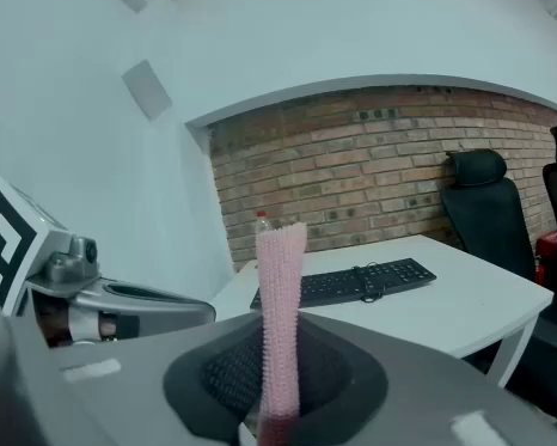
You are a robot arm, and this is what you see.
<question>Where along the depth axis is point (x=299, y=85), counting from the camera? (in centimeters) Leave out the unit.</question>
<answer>58</answer>
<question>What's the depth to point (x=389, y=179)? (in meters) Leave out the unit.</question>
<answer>0.70</answer>
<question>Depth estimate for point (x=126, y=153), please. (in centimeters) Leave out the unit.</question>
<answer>50</answer>
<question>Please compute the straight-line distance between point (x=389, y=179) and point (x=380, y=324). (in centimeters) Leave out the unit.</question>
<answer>63</answer>
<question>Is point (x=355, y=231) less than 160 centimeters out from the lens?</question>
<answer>yes</answer>
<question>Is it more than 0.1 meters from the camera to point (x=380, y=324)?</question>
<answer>yes</answer>
